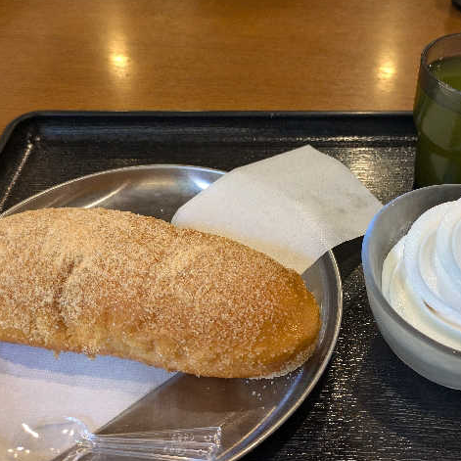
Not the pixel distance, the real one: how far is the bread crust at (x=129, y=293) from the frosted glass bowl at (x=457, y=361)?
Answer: 14 cm
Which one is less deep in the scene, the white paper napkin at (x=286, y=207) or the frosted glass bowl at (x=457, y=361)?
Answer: the frosted glass bowl
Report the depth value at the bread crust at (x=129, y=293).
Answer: 30 cm
